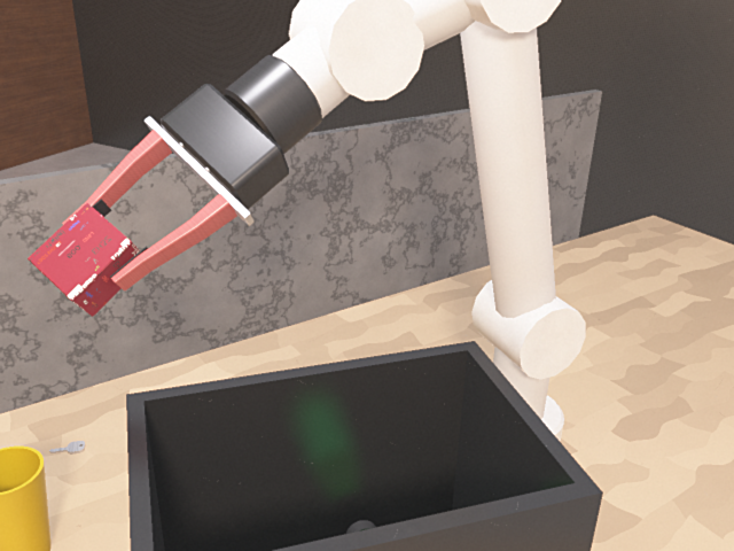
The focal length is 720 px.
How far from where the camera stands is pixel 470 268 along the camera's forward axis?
5.181 ft

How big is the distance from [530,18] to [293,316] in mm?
848

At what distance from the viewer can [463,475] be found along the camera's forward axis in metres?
0.68

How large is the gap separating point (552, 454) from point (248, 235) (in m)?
0.81

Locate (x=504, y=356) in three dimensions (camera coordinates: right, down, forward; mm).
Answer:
(154, 91, 811)

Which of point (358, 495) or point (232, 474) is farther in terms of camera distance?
point (358, 495)

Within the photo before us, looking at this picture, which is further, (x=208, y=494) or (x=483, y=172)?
(x=483, y=172)

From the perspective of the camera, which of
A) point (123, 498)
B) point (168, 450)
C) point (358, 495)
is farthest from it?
point (123, 498)

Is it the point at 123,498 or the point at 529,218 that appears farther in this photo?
the point at 123,498

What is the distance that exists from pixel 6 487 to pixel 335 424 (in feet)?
1.10

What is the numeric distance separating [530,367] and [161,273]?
644mm

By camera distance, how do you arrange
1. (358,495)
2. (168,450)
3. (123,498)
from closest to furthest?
(168,450) < (358,495) < (123,498)

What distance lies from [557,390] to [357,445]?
41.3cm

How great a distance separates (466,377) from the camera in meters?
0.65

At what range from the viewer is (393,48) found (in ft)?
1.98

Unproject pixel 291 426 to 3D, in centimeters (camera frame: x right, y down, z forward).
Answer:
(-6.4, 12.8, 61.3)

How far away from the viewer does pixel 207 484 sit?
613 mm

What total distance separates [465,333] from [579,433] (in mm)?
259

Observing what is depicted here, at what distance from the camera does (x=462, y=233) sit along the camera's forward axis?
4.998ft

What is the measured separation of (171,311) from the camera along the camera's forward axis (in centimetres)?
119.8

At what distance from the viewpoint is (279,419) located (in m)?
0.61

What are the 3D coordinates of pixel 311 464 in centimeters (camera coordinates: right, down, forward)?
(-4.9, 16.7, 63.8)

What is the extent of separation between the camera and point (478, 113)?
0.67 m
